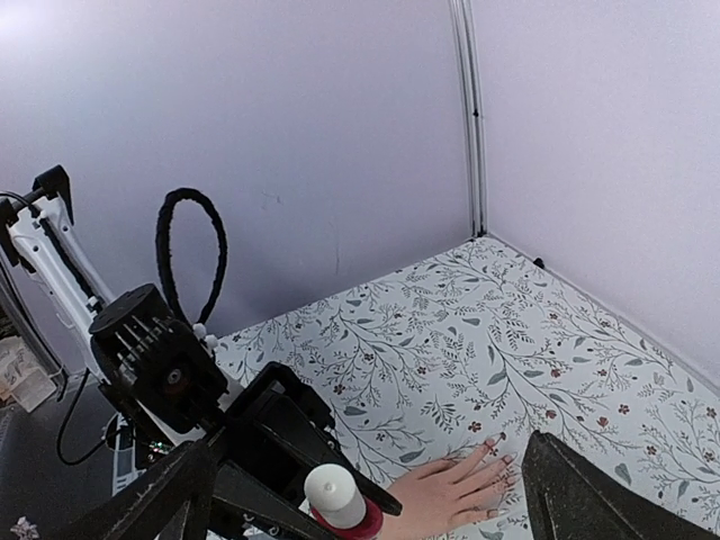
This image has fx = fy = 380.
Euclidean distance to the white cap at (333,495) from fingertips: 1.5cm
